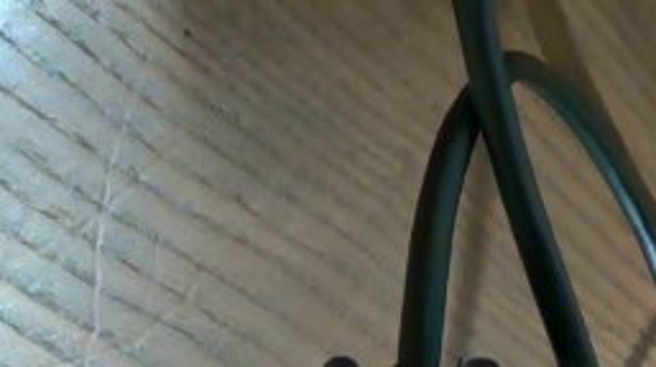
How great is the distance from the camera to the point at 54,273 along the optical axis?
0.14 meters

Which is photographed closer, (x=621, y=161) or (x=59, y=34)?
(x=59, y=34)

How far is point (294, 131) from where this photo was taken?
5.33 inches

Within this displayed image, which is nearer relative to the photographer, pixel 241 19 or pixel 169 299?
pixel 241 19

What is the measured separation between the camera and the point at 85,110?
0.13 metres

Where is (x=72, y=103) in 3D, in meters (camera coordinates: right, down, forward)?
(-0.038, -0.012, 0.127)

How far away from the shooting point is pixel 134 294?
0.15m

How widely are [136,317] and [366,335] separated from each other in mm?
42

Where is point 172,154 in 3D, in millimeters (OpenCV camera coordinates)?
(-24, -5, 134)

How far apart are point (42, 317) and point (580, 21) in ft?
0.34

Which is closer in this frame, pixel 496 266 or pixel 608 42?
pixel 608 42

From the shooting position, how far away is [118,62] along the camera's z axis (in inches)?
4.90

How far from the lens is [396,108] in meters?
0.14

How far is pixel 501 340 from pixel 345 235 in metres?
0.04

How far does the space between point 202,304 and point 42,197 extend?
0.03 metres

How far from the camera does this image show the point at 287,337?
15.8cm

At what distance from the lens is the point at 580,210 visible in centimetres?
15.4

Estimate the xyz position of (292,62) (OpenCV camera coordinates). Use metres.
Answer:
(-0.005, -0.019, 0.129)

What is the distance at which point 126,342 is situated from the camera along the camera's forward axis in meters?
0.15

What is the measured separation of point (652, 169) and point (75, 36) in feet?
0.34
